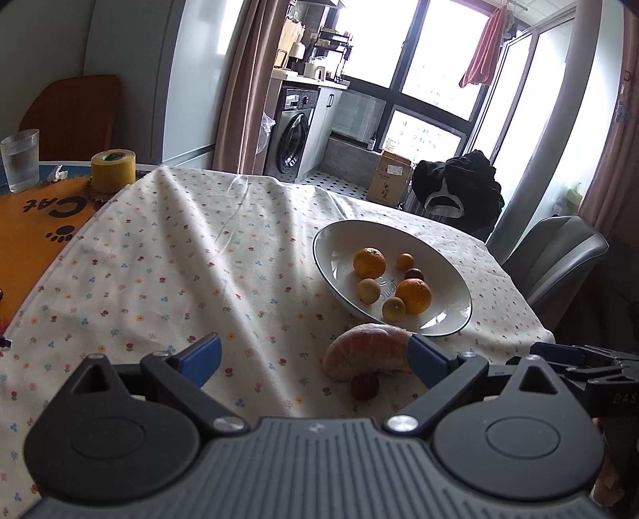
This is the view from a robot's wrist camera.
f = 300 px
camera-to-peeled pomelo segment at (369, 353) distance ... 0.240 metres.
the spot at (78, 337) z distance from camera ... 0.194 metres.
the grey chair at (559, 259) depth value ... 0.910 metres.
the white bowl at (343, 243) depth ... 0.383 metres.
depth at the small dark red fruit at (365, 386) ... 0.229 metres.
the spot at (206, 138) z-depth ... 1.064 metres.
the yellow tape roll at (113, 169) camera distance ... 0.369 metres.
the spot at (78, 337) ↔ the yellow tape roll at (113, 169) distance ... 0.297 metres.
